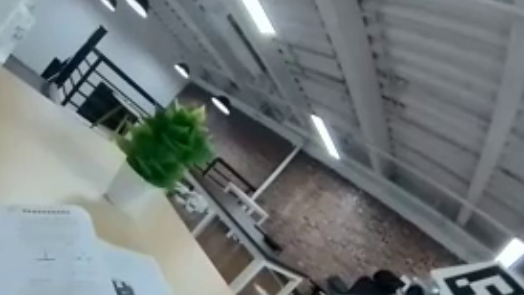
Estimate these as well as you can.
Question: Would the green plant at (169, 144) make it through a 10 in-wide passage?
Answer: yes

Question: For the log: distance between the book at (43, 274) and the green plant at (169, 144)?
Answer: approximately 15.0 in

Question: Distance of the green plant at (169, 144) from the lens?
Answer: approximately 23.7 in

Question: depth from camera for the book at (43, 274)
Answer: approximately 10.3 in

